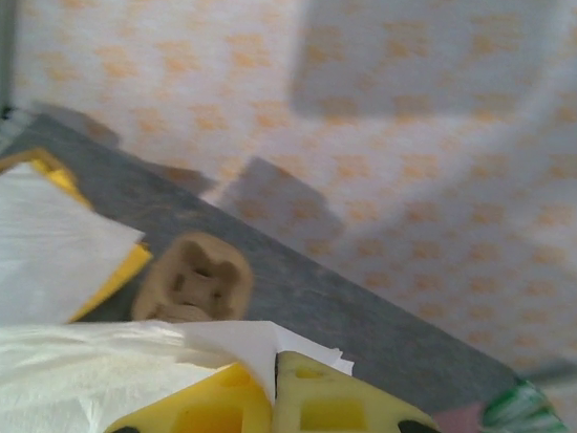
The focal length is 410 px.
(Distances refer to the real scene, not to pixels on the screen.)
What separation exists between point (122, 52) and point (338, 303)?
54.3 cm

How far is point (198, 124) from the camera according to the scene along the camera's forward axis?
60.9cm

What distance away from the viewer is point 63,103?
62.0 cm

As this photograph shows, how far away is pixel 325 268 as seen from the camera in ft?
2.62

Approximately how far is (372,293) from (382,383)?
176 millimetres

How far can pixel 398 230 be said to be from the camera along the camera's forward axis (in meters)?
0.70

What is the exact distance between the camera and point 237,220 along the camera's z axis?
74.0 centimetres

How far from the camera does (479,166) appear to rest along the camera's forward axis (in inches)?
22.86

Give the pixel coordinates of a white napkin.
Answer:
(40, 390)

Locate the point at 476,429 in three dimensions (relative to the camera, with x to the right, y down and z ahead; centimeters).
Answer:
(26.4, 29.9, 57.9)

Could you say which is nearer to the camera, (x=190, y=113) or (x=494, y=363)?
(x=190, y=113)

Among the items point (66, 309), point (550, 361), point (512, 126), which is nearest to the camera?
point (66, 309)

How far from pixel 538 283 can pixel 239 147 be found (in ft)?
1.88

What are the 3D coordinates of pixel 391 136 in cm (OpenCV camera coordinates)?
(14.1, -10.9, 57.0)

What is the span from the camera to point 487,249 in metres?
0.69

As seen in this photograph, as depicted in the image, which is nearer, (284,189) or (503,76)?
(503,76)

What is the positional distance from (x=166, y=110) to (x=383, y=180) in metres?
0.34

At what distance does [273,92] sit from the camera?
551 mm
